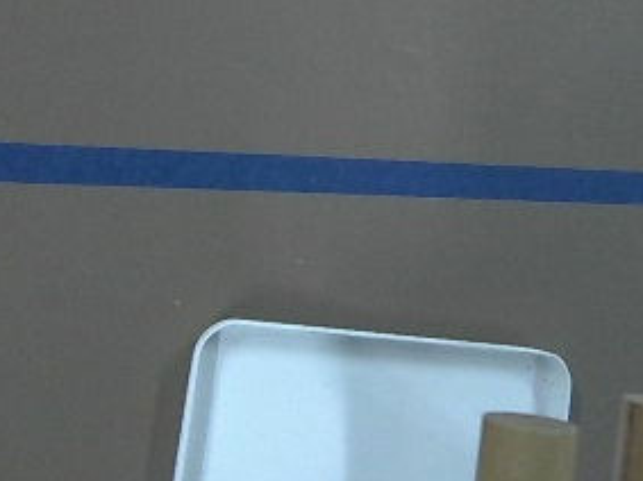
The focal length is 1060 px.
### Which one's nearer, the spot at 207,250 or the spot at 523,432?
The spot at 523,432.

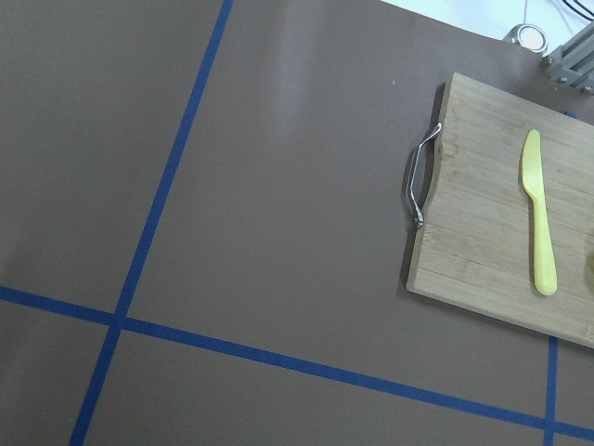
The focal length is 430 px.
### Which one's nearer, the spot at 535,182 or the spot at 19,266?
The spot at 19,266.

